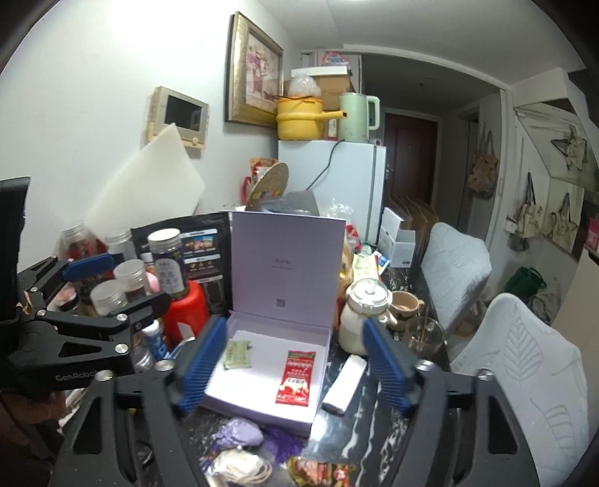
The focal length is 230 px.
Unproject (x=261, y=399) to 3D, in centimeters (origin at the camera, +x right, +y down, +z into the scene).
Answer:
(-6.0, 25.6, 35.2)

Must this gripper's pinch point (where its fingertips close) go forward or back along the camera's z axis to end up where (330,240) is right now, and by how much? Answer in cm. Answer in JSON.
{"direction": "forward", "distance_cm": 27.8}

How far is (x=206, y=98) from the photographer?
1.907 ft

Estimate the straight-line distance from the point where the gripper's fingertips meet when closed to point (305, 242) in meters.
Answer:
0.297

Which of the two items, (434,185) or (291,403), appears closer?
(291,403)

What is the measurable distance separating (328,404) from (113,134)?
68.9 cm

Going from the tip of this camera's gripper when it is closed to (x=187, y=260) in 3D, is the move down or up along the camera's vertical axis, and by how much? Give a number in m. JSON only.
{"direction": "up", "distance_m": 0.027}

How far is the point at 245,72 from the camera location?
64.4 cm

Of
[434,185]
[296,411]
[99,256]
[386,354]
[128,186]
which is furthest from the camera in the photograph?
[434,185]

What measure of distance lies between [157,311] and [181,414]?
0.086m

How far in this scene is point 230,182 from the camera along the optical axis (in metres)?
0.843

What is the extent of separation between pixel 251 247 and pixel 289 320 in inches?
6.77

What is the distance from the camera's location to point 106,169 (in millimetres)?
345

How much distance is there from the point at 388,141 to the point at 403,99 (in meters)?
0.904

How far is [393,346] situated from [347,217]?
2.363ft

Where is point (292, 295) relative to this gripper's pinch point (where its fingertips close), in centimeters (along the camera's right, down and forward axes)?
(-0.5, 4.1, 32.5)

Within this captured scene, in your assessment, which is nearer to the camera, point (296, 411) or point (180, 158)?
point (296, 411)

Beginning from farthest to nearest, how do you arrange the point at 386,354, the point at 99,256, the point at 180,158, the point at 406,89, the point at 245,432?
the point at 406,89 > the point at 180,158 > the point at 245,432 > the point at 99,256 > the point at 386,354

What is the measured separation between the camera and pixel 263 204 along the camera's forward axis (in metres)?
0.668

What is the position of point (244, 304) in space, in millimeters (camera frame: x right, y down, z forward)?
(-109, 106, 487)

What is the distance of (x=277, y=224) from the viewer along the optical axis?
42.1 cm

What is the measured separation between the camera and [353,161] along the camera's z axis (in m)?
0.947

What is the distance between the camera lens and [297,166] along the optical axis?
1.028m

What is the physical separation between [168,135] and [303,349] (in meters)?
0.608

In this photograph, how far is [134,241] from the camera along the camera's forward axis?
39.9 centimetres

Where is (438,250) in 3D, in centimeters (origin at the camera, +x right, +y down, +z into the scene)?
(54.0, -1.9, 74.5)

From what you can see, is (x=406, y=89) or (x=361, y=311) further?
(x=406, y=89)
